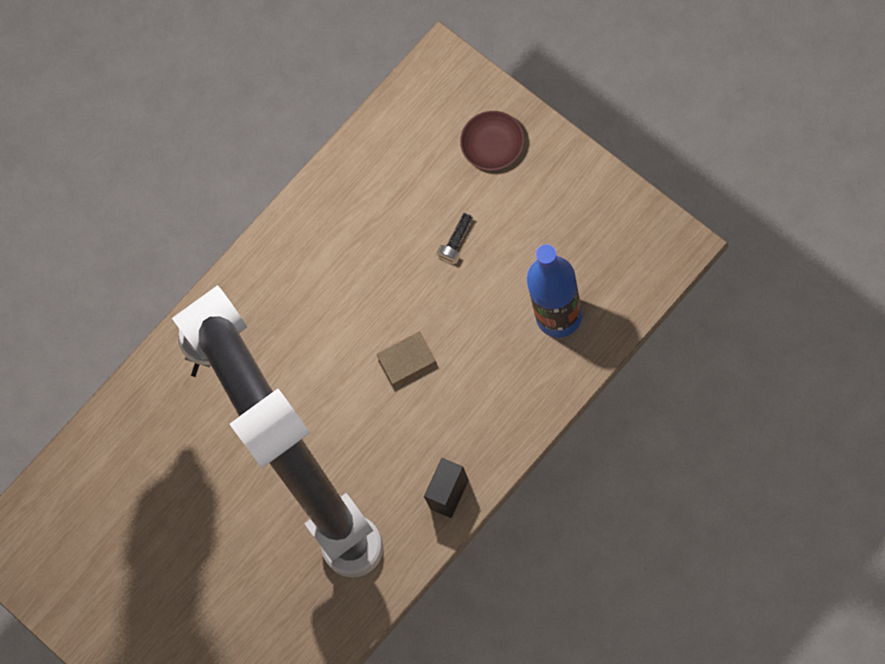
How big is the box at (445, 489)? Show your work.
Physical size: about 8.2 cm
Edges: (435, 511), (457, 464)
Apparent size = sqrt((457 - 435)^2 + (511 - 464)^2) = 52 px
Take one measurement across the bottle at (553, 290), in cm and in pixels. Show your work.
Physical size: about 7.3 cm
Edges: (530, 295), (577, 286)
Apparent size = sqrt((577 - 530)^2 + (295 - 286)^2) = 48 px
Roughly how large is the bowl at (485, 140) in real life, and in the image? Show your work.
Physical size: about 10.5 cm
Edges: (460, 140), (523, 140)
Apparent size = 523 - 460 = 63 px
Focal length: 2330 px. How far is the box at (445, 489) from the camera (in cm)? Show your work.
Depth = focal length * physical size / apparent size = 2330 * 8.2 / 52 = 367.4 cm
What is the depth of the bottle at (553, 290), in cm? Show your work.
Depth = focal length * physical size / apparent size = 2330 * 7.3 / 48 = 354.4 cm
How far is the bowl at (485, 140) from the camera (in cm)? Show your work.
Depth = focal length * physical size / apparent size = 2330 * 10.5 / 63 = 388.3 cm
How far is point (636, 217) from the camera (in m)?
3.817
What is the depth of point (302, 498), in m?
3.307
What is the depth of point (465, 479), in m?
3.684
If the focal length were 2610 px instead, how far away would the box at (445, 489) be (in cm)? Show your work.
Depth = focal length * physical size / apparent size = 2610 * 8.2 / 52 = 411.6 cm
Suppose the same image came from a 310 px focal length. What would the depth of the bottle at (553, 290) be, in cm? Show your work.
Depth = focal length * physical size / apparent size = 310 * 7.3 / 48 = 47.1 cm
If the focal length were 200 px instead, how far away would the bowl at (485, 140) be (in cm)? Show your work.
Depth = focal length * physical size / apparent size = 200 * 10.5 / 63 = 33.3 cm
